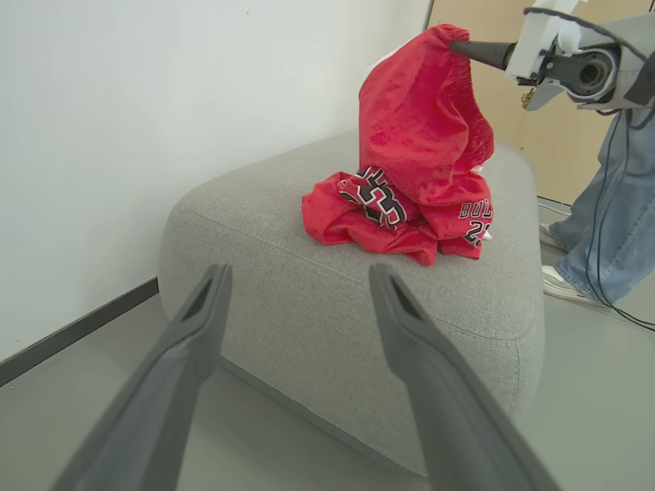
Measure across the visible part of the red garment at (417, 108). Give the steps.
Real size ≈ 25.6 cm
Edges: (388, 253), (434, 27)
Size in the image = √((434 - 388)² + (253 - 27)²) = 231 px
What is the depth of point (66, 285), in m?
0.657
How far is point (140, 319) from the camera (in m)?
0.793
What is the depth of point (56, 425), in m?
0.560
